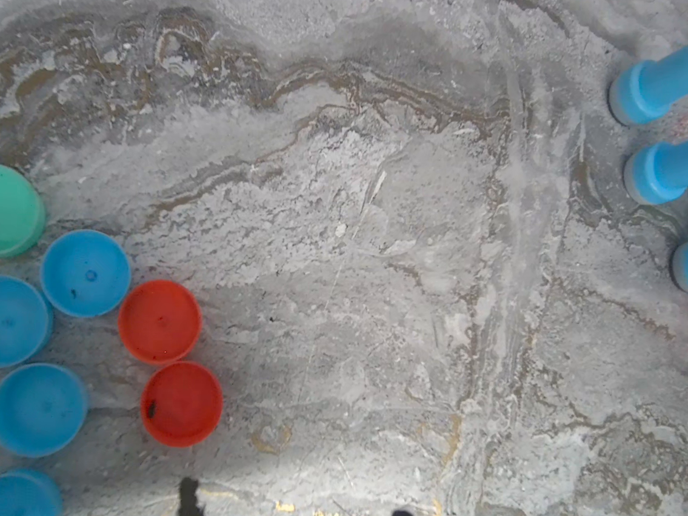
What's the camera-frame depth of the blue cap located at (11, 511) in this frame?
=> 12.3 cm
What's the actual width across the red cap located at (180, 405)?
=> 2.7 cm
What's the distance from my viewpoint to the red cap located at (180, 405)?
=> 13.8 cm
